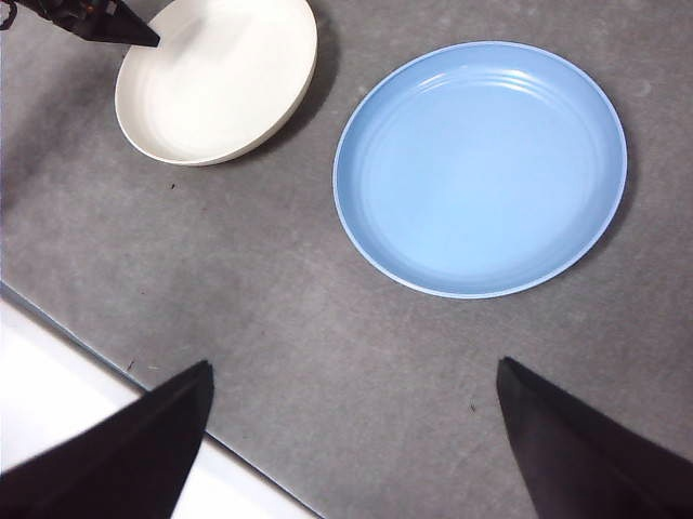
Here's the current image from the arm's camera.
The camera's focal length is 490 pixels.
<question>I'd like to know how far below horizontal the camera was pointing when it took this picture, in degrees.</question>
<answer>~65 degrees</answer>
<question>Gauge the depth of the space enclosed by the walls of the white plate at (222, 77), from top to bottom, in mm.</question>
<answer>~21 mm</answer>
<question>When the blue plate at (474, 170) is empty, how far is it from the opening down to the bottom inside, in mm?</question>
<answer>~20 mm</answer>
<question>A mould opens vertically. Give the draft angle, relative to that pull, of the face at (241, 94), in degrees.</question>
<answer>~89 degrees</answer>
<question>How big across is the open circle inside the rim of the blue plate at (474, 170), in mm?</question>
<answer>~182 mm</answer>
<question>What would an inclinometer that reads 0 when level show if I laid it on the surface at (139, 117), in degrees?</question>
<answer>~37 degrees</answer>
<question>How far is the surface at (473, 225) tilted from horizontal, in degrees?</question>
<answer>~1 degree</answer>
